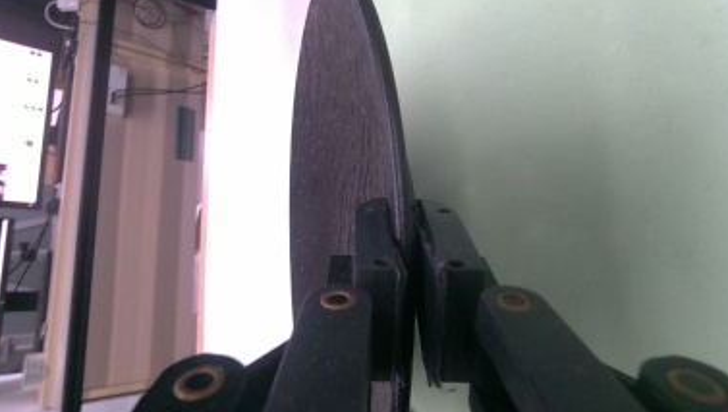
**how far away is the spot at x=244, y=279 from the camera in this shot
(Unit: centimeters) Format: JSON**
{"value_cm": 44.7}

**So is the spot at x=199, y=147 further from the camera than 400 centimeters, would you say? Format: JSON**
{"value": false}

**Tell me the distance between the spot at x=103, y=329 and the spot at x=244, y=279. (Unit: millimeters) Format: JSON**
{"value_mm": 1211}

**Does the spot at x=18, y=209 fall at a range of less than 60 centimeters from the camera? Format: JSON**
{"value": false}

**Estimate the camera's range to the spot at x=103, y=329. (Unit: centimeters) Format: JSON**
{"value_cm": 135.6}

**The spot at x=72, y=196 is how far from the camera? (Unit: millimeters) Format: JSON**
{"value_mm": 1362}

